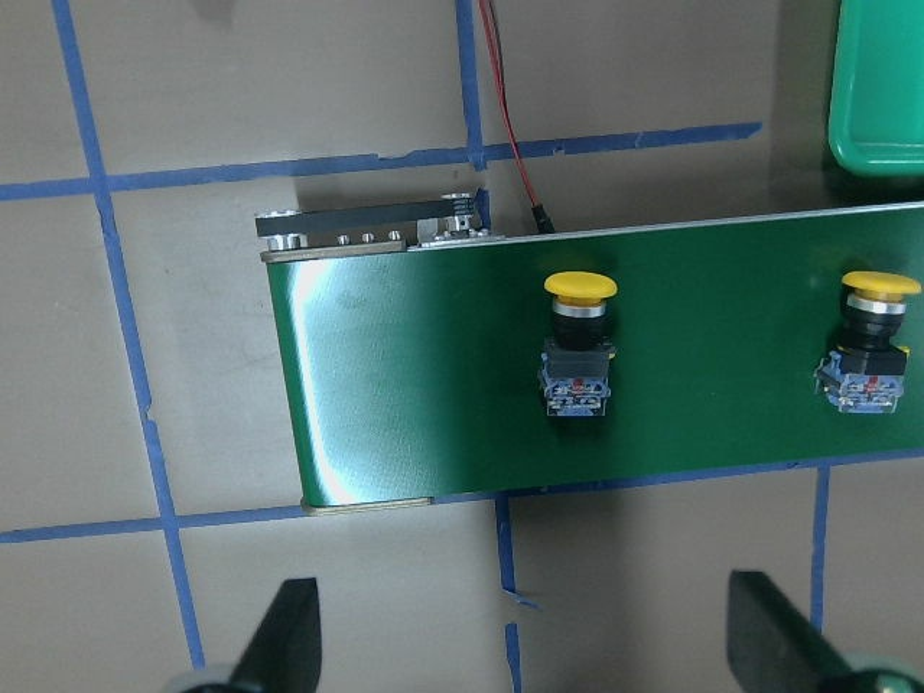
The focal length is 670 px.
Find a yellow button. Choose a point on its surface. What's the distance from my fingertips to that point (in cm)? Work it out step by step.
Where the fingertips would meet: pixel (517, 589), depth ~ 16.0 cm
Yellow button: pixel (575, 288), depth ~ 35.6 cm
Forward = object depth - fingertip depth = 35.6 - 16.0 = 19.6 cm
Right of the fingertips ~ 4.6 cm
Down from the fingertips ~ -9.0 cm
Distance = sqrt(forward**2 + right**2 + down**2) = sqrt(19.6**2 + 4.6**2 + (-9.0)**2) = 22.1 cm
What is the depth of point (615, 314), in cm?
38.2
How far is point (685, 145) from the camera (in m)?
0.430
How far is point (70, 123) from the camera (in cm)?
41.0
